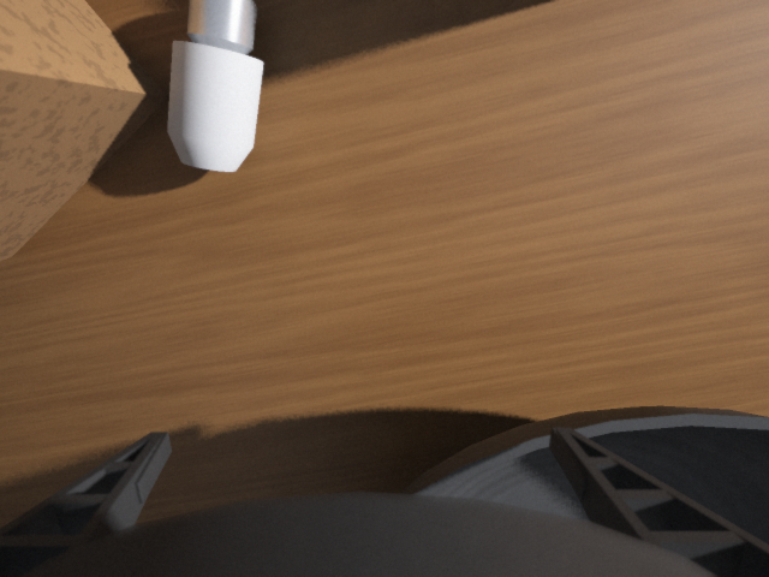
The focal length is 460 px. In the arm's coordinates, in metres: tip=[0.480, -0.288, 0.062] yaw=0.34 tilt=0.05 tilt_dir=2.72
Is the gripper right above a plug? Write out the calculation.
Plug: at (215, 85)
Going straight down, the gripper lands at: (362, 333)
Error right in the image ≈ -0.033 m
Error up in the image ≈ 0.072 m
Image right, in the arm's axes = (cos(yaw), sin(yaw)) = (cos(0.34), sin(0.34)) = (0.943, 0.333)
Image up, in the arm's axes = (-sin(yaw), cos(yaw)) = (-0.333, 0.943)
Move = error right × image right + error up × image up = -0.033 × (0.943, 0.333) + 0.072 × (-0.333, 0.943) = (-0.055, 0.057) m
Goal = tip + move = (0.480, -0.288) + (-0.055, 0.057) = (0.425, -0.231) m
Distance to move = √((-0.055)² + 0.057²) = 0.079 m
Lined up (within 0.02 m)? 0.079 ≥ 0.02, so no
